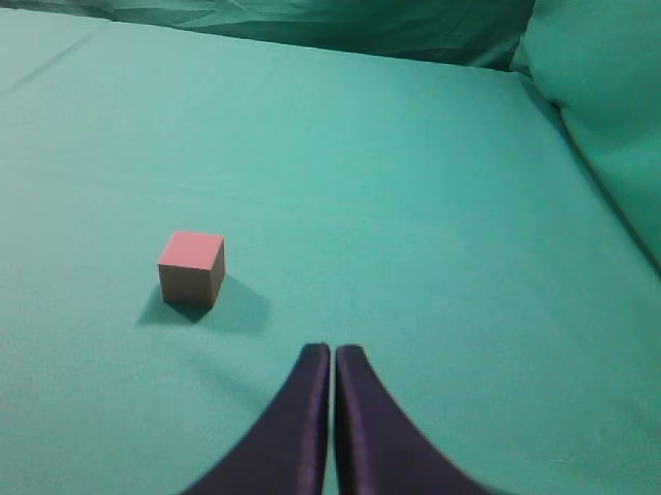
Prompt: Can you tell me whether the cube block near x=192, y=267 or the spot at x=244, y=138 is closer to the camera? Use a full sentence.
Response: Of the cube block near x=192, y=267 and the spot at x=244, y=138, nearest the camera position is the cube block near x=192, y=267.

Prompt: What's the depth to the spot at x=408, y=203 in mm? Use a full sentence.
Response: In camera coordinates, the spot at x=408, y=203 has a depth of 388 mm.

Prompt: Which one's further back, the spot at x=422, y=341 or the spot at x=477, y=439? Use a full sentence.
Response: Ranking the spot at x=422, y=341 and the spot at x=477, y=439 by depth, the farther comes out as the spot at x=422, y=341.

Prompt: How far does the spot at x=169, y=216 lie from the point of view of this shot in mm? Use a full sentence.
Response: The depth of the spot at x=169, y=216 is 359 mm.

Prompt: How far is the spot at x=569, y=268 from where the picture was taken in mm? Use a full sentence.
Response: Seen from the camera, the spot at x=569, y=268 lies at a depth of 338 mm.

